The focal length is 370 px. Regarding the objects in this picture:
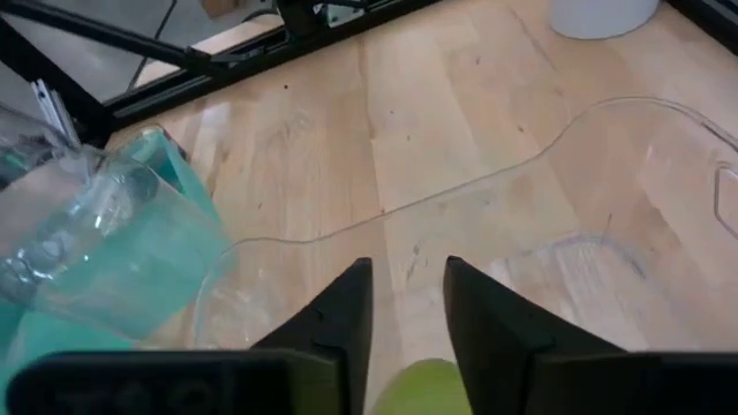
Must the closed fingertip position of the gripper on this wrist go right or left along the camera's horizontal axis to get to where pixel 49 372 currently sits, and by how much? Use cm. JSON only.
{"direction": "left", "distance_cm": 4.2}

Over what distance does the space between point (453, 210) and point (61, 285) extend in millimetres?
306

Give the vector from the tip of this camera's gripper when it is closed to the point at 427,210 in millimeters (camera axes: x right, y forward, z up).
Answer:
(35, 199, 18)

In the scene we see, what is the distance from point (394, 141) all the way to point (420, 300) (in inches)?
6.47

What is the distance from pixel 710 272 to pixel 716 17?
0.744 feet

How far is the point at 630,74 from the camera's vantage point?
1.036 ft

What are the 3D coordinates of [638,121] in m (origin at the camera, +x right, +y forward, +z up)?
(0.206, 0.288, 0.068)

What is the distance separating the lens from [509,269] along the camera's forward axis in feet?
0.847

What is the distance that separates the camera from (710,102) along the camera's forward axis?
27.7 cm

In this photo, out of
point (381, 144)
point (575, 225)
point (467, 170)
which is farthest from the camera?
point (381, 144)

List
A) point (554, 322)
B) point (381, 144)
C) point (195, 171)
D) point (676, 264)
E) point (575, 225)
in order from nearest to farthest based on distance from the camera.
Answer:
point (554, 322)
point (676, 264)
point (575, 225)
point (381, 144)
point (195, 171)

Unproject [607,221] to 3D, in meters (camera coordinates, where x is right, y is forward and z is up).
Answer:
(0.160, 0.254, -0.008)

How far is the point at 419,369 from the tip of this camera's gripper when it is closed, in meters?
0.158

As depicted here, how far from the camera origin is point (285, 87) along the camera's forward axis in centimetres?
49.0

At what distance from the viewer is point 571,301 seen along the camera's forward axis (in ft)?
0.767

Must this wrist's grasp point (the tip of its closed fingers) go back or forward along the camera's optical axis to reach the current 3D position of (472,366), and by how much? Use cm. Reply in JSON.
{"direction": "back", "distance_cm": 2.6}

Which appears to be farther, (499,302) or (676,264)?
(676,264)

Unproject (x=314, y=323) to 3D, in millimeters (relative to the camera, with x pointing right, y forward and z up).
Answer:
(-10, 67, -20)

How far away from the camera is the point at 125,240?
293 millimetres

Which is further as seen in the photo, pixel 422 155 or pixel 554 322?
pixel 422 155

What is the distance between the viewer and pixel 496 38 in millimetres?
401

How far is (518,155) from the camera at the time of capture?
1.013ft

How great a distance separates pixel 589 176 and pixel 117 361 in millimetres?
306

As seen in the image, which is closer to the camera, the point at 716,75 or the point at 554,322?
the point at 554,322

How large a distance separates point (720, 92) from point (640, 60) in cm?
6.5

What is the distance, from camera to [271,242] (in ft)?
1.132

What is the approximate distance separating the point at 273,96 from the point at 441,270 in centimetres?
33.6
